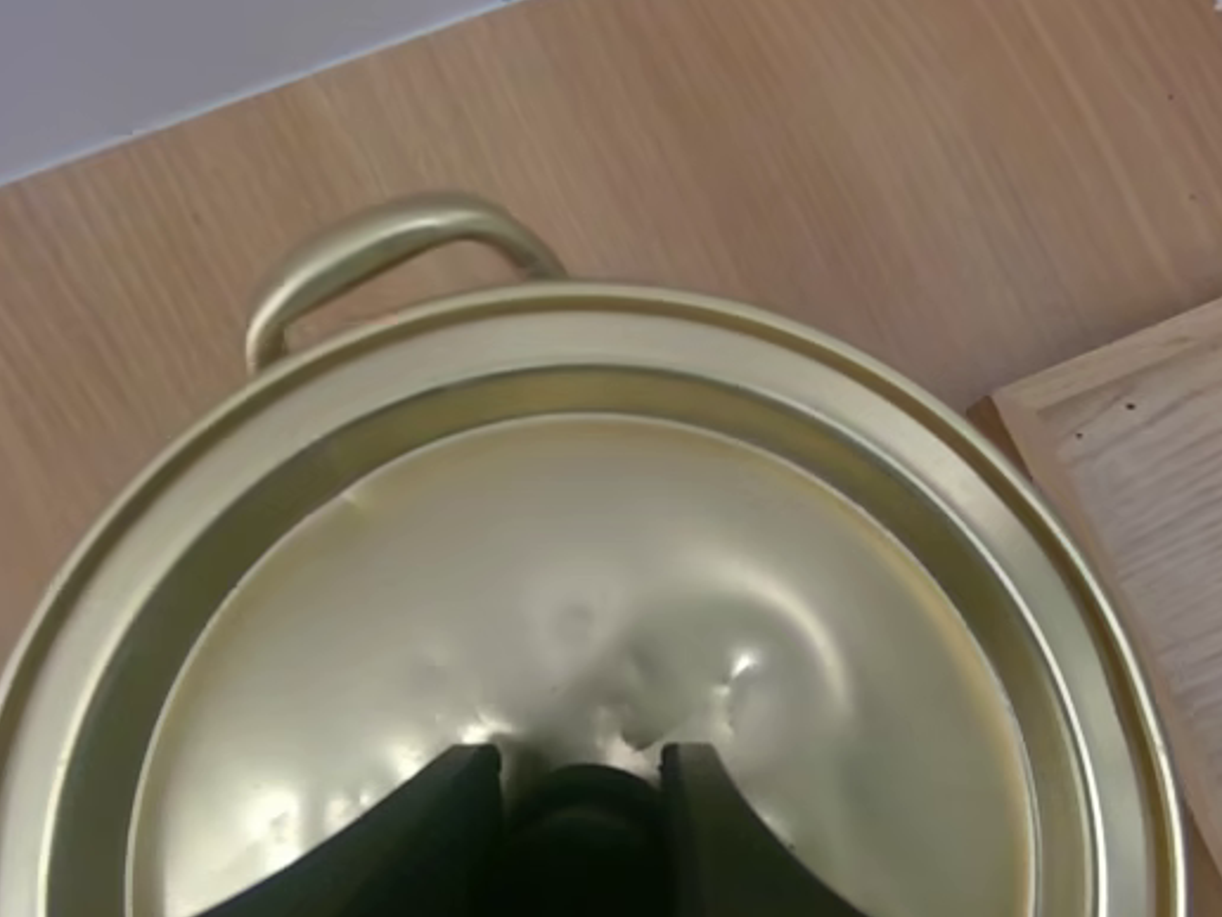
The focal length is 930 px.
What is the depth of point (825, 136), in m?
0.240
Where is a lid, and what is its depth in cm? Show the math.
Location: (560, 522)
Endpoints: (35, 618), (1155, 726)
Span in the image = sqrt((1155 - 35)**2 + (726 - 618)**2) = 1125 px
Actual span ~ 16.3 cm
Depth = focal length * actual span / span in the image = 930 * 16.3 / 1125 = 13.5 cm
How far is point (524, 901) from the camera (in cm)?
11.5
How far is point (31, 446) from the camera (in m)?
0.217
